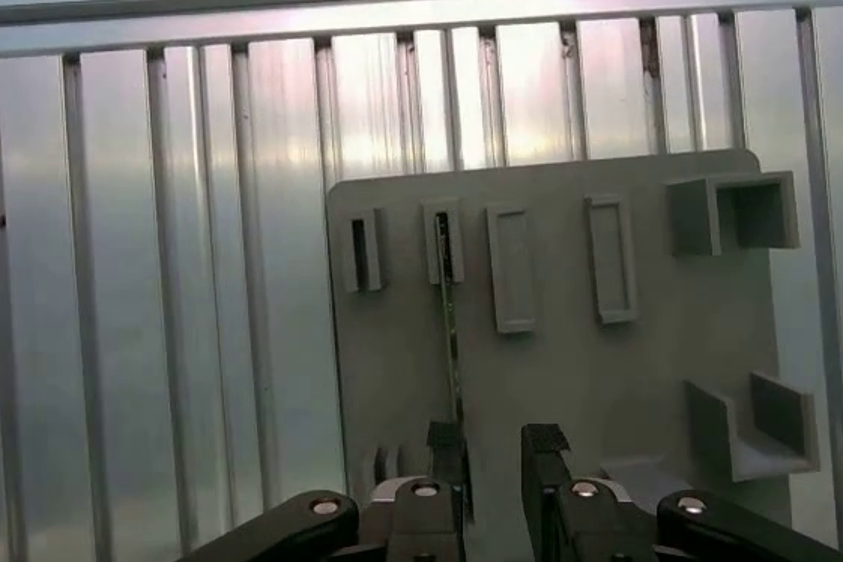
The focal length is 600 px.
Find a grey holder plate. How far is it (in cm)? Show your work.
Location: (591, 313)
Edges: (341, 380), (774, 345)
Size in pixels = √((774 − 341)² + (380 − 345)²) = 434 px
Actual size ≈ 20.6 cm
Distance = focal length × actual size ÷ size in pixels = 600 × 20.6 ÷ 434 = 28.5 cm
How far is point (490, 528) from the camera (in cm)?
27.7
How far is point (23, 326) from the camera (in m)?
0.278
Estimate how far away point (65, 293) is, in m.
0.279
